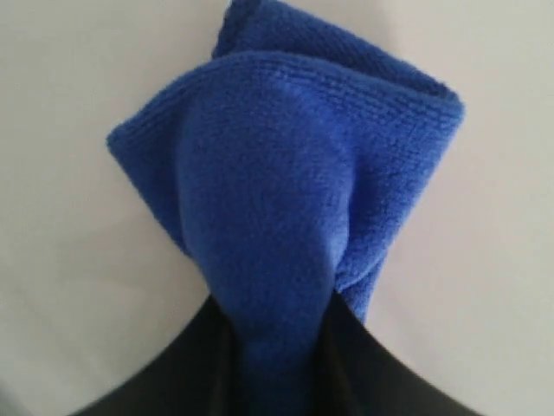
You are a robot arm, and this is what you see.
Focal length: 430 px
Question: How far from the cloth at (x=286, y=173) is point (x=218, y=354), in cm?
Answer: I'd say 3.6 cm.

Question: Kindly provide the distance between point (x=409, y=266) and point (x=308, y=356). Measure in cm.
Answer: Estimated: 5.6 cm.

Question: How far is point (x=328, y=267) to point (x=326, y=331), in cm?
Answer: Roughly 1.3 cm.

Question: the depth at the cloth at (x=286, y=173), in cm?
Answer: Around 8.7 cm.

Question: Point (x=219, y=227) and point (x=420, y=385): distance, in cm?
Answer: Estimated: 4.5 cm.

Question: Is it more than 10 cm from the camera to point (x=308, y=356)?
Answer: no

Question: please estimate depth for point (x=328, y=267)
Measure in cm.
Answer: Roughly 8.8 cm from the viewpoint.

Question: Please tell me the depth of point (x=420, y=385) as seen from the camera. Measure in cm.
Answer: Roughly 6.5 cm from the viewpoint.

